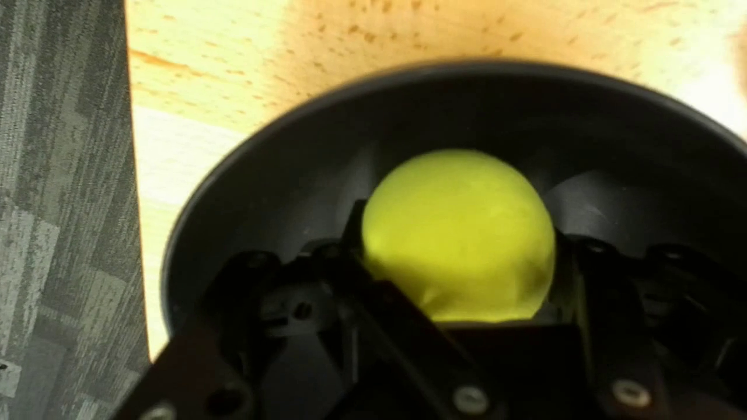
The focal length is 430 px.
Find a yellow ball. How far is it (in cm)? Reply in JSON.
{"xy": [460, 234], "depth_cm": 12.4}
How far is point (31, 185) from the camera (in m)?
1.259
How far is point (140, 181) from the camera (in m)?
0.175
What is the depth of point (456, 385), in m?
0.069
